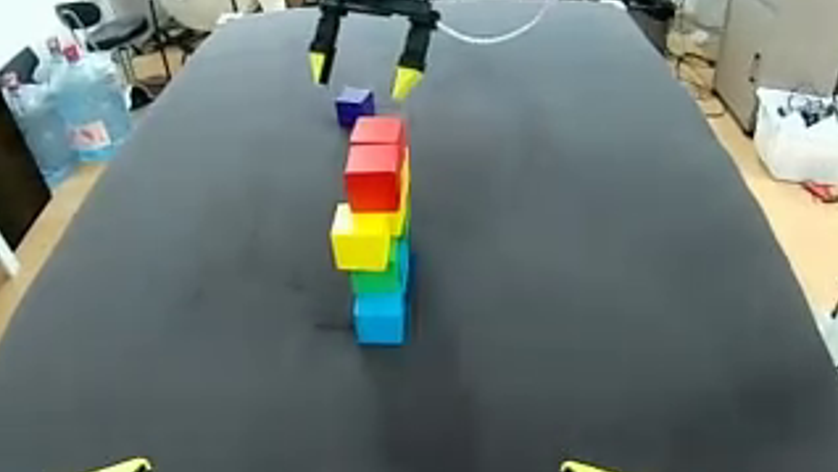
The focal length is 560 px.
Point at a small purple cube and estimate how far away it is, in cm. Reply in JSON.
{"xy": [346, 98], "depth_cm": 56.2}
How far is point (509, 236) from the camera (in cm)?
43.4
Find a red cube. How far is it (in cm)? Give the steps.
Pixel: (375, 164)
Opposite edges: (375, 146), (375, 212)
Size in pixels = 212 - 146 = 66 px
Actual size ≈ 4.0 cm
Depth = focal length · actual size / size in pixels = 560 · 4.0 / 66 = 33.9 cm
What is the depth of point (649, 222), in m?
0.42
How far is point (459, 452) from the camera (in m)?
0.31
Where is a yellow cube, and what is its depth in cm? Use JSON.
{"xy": [359, 236], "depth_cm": 32.7}
